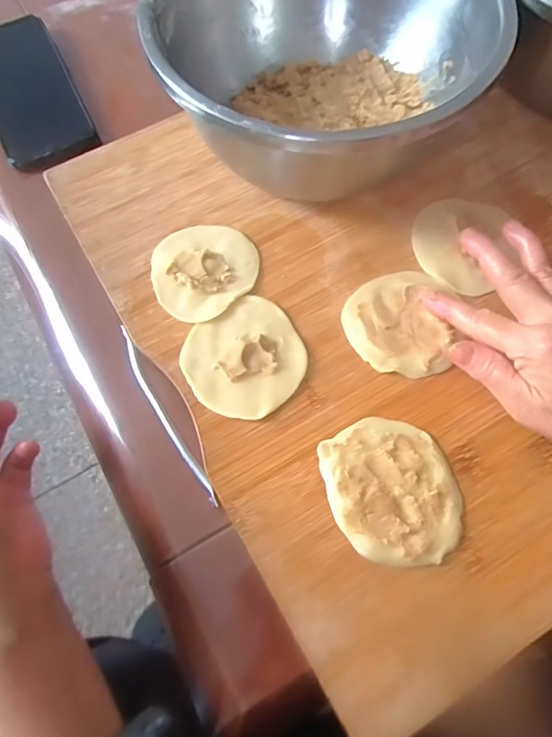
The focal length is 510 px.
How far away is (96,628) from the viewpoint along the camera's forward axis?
0.688 metres

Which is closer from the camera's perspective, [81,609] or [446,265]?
[446,265]

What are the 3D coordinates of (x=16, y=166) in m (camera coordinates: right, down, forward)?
(-0.215, -0.167, 0.421)

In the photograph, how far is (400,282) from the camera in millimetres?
355

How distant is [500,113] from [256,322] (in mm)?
274

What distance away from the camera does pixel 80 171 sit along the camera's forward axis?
15.68 inches

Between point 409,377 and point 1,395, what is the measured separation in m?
0.725

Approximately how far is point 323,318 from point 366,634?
7.63 inches

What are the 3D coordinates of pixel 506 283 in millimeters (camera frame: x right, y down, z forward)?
(145, -54, 320)

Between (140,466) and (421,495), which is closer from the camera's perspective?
(421,495)

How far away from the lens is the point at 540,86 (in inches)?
16.22

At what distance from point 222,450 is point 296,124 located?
0.254 m

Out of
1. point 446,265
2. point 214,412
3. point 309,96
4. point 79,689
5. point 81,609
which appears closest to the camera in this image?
point 79,689

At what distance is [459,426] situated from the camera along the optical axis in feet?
1.055

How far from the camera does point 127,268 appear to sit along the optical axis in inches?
14.43

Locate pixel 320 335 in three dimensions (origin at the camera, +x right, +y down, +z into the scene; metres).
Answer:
(0.030, -0.023, 0.344)

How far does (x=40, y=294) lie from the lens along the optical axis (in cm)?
39.4

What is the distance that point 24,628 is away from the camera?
0.831 feet

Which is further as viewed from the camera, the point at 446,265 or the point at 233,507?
the point at 446,265

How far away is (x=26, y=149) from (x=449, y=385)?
15.15 inches

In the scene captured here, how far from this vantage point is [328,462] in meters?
0.310

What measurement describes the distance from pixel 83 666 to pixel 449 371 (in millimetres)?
274

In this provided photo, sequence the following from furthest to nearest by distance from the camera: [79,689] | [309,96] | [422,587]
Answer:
[309,96] > [422,587] > [79,689]
